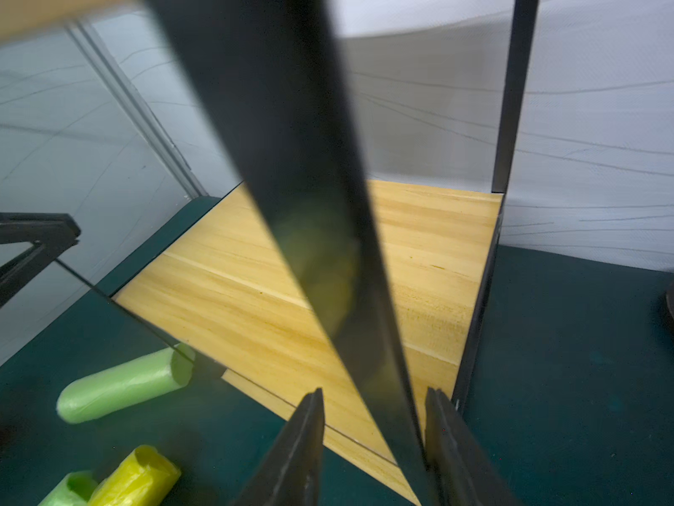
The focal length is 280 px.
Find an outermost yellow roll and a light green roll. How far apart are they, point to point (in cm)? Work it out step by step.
Outermost yellow roll: pixel (139, 483), depth ≈ 26.9 cm
Light green roll: pixel (153, 375), depth ≈ 36.1 cm
Offset across the image ≈ 8.0 cm
Depth offset = 36.1 - 26.9 = 9.2 cm
Total distance = sqrt(offset across the image^2 + depth offset^2) = sqrt(8.0^2 + 9.2^2) = 12.2 cm
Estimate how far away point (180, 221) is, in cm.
67.2
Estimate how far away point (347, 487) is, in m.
0.271
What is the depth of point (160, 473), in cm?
28.0
